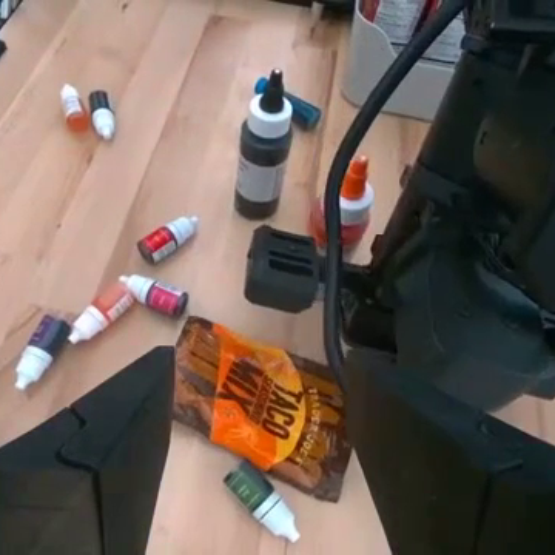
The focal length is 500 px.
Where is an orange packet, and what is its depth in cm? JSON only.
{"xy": [259, 398], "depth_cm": 29.9}
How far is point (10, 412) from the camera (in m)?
0.302
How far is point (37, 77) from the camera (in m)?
0.461
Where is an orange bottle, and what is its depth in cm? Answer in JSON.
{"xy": [355, 191], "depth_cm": 27.1}
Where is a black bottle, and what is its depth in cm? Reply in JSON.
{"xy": [265, 130], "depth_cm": 31.5}
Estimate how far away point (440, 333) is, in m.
0.193
